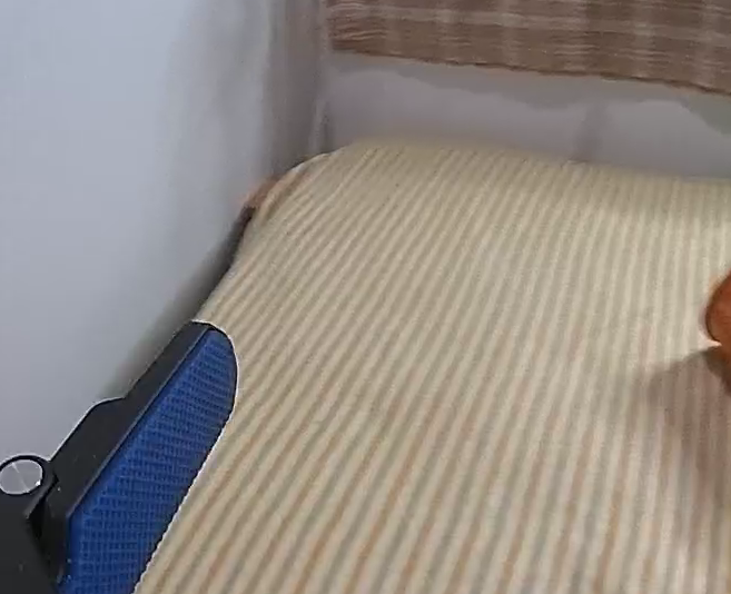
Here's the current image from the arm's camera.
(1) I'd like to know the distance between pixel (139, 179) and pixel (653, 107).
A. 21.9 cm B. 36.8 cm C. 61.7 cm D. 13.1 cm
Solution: B
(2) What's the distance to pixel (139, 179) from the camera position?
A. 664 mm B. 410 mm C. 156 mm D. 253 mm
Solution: B
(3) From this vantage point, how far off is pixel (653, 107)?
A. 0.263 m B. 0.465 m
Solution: B
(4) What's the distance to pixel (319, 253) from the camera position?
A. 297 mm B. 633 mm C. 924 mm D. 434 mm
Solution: D
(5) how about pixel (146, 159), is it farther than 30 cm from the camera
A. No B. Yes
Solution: B
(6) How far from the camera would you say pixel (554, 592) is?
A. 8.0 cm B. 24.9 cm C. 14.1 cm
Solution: B
